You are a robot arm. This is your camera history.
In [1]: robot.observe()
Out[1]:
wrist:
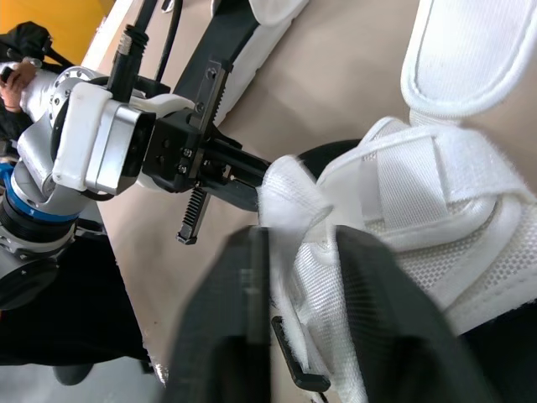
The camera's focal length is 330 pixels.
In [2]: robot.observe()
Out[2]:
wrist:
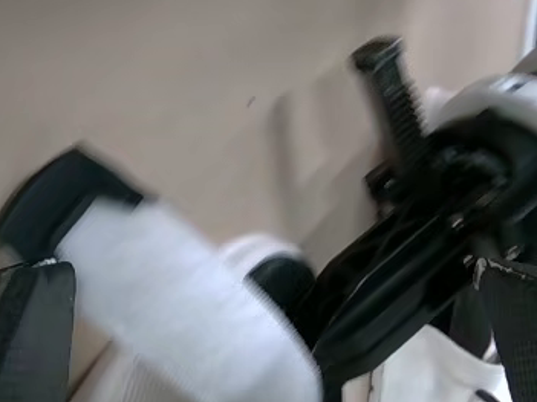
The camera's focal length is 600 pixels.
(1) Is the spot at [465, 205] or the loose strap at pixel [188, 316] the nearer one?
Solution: The loose strap at pixel [188, 316].
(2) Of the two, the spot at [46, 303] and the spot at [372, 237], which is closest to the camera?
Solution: The spot at [46, 303].
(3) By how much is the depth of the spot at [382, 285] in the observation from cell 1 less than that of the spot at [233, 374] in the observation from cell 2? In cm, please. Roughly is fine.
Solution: 4 centimeters.
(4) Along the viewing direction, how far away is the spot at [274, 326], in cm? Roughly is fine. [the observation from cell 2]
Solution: Around 12 centimeters.
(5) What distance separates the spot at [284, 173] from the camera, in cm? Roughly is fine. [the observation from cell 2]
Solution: Around 21 centimeters.
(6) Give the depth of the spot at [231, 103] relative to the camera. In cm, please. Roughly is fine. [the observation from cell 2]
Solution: Around 17 centimeters.
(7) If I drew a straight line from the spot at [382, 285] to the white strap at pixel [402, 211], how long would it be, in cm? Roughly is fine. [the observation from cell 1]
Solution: Around 5 centimeters.
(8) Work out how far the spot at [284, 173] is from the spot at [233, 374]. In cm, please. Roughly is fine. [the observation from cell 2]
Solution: Around 11 centimeters.
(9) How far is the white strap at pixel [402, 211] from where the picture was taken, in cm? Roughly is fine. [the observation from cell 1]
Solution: Around 11 centimeters.
